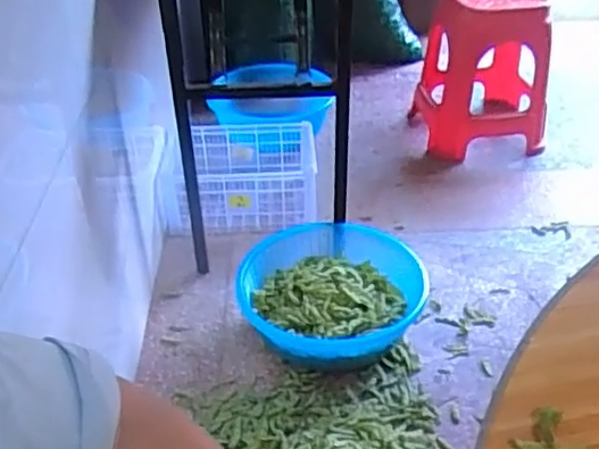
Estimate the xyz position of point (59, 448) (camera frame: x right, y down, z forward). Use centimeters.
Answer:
(-11.3, 10.5, 32.6)

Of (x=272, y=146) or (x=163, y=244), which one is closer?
(x=163, y=244)

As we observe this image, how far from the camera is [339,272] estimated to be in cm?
163.8

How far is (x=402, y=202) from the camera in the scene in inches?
82.14

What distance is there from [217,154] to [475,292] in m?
0.879

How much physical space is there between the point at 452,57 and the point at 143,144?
111.0cm

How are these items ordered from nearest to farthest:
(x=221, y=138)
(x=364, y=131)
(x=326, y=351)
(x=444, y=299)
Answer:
(x=326, y=351) → (x=444, y=299) → (x=221, y=138) → (x=364, y=131)

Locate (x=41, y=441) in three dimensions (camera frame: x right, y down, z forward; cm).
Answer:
(-11.6, 9.8, 31.3)

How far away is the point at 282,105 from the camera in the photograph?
212.6 centimetres

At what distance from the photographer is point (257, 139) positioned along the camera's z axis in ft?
7.070

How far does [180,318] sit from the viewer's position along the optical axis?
1708 mm

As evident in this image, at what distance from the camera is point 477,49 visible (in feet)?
7.415

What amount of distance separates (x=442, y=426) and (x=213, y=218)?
2.956ft

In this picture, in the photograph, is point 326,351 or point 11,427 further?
point 326,351

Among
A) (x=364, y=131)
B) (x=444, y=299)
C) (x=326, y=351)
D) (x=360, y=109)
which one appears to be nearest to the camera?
(x=326, y=351)

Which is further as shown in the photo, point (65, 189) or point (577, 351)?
point (65, 189)

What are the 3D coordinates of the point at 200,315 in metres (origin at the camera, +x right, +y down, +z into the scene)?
(-0.241, 0.223, 1.709)

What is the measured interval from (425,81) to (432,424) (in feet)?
4.771

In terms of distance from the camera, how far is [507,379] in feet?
1.668

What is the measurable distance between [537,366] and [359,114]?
2274 millimetres

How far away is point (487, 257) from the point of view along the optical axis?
1871mm

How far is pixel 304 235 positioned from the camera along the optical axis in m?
1.728

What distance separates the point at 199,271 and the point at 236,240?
0.157 m
